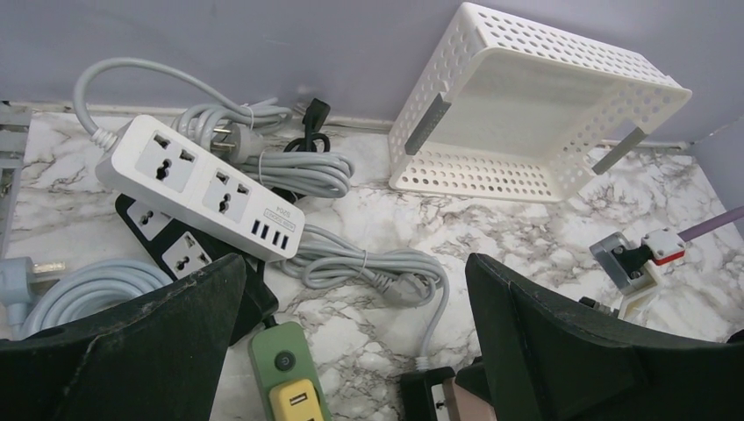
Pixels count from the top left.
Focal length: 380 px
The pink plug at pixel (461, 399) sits 9.7 in from the gripper's fingertips.
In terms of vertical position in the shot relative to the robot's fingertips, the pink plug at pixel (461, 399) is further down.
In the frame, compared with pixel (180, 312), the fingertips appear higher.
